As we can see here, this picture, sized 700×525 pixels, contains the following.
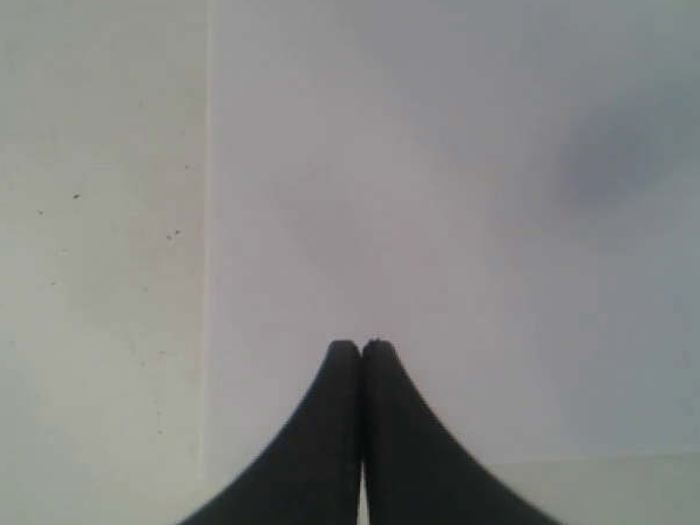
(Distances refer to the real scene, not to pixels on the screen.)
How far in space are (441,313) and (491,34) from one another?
0.263ft

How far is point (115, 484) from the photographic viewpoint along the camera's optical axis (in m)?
0.163

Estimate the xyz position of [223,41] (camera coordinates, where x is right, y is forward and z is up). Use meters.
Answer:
(-0.033, 0.146, 0.057)

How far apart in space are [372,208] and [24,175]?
89 mm

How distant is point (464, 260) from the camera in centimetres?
16.9

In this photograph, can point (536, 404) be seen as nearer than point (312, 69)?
No

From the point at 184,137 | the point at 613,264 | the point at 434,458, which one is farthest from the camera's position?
the point at 613,264

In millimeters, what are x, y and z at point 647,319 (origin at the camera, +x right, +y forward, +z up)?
(93, 182, -18)

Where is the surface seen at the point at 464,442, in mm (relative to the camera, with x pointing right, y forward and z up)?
(35, 178, -54)

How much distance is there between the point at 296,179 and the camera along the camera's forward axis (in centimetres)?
15.6

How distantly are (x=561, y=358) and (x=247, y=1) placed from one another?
5.36 inches

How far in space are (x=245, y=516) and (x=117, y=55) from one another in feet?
0.397

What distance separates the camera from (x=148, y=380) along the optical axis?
0.159 m

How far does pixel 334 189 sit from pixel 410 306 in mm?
41

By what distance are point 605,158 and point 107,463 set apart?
165 millimetres

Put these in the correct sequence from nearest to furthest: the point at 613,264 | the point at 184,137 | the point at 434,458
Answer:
the point at 434,458 < the point at 184,137 < the point at 613,264

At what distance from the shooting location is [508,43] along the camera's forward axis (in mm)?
159

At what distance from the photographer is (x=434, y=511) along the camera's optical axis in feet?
0.212

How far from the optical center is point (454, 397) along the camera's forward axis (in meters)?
0.175

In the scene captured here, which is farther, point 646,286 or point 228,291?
point 646,286

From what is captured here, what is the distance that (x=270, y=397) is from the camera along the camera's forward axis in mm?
166

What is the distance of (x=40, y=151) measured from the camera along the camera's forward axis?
144mm
